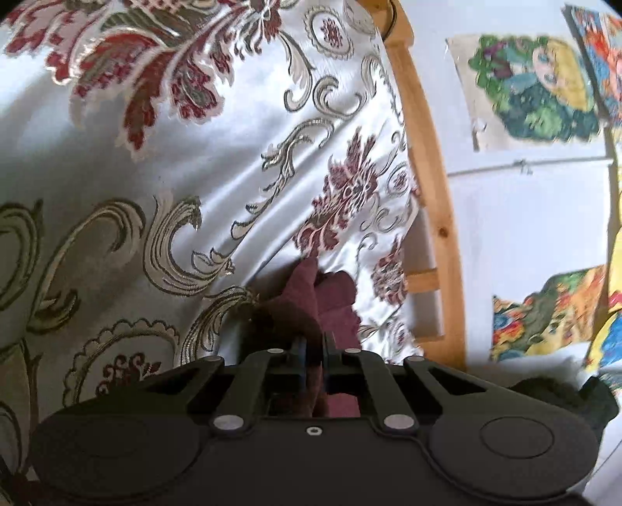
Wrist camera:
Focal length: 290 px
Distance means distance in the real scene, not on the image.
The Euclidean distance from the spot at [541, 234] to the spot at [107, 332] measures 77.4 centimetres.
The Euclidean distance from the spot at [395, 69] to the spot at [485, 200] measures 33.7 centimetres.
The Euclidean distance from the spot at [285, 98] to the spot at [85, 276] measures 17.4 centimetres.
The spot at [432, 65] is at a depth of 45.2 centimetres.
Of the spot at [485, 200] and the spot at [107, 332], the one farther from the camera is the spot at [485, 200].
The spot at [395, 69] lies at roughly 42.6 centimetres from the camera.
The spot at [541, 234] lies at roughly 53.1 centimetres from the camera.
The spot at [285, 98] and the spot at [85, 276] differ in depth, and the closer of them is the spot at [85, 276].
